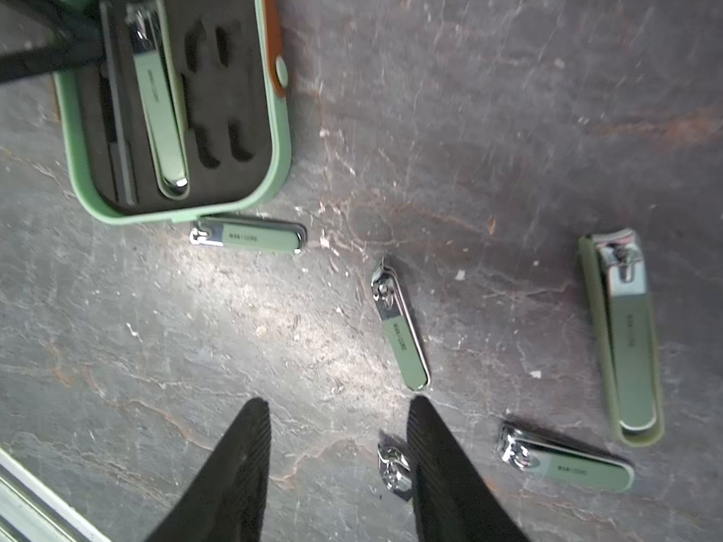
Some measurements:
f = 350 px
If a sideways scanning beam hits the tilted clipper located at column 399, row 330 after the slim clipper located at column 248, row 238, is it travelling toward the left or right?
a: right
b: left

a: right

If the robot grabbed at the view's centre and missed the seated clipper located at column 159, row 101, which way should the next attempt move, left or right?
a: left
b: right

a: left

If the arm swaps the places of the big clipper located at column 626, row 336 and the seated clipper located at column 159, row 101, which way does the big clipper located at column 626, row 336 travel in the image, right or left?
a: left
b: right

a: left

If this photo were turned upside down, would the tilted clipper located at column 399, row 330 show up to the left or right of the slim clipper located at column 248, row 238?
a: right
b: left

b: left

